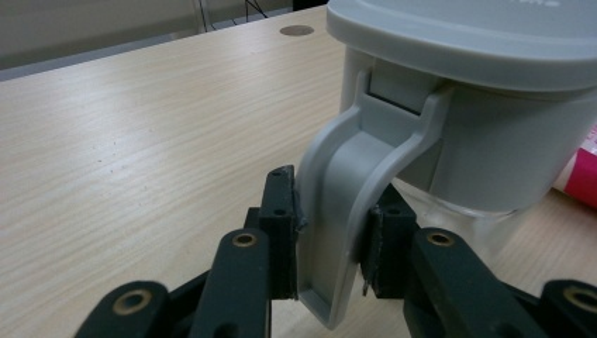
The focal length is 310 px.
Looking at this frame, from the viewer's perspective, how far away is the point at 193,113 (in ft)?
0.860

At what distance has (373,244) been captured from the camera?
0.079 m

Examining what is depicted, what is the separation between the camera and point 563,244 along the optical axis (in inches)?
6.10

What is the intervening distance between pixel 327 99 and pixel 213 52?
0.178 meters

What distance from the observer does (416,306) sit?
73 mm

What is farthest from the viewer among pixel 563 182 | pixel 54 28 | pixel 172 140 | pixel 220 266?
pixel 54 28

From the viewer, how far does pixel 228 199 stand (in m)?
0.185

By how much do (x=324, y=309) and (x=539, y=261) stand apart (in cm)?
11.9

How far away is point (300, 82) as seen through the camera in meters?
0.303

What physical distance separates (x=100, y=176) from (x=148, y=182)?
0.118ft

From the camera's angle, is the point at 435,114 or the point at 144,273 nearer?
the point at 435,114

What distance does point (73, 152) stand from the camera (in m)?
0.224

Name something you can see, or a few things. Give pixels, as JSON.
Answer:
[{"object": "grey lid", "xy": [465, 35]}]

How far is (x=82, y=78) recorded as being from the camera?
0.322 m

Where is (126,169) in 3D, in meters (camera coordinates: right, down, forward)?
(-0.118, 0.000, 0.208)

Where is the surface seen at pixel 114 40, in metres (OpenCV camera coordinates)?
(-0.772, -0.542, 1.271)

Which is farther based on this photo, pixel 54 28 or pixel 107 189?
pixel 54 28

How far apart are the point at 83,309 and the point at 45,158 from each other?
0.140 m
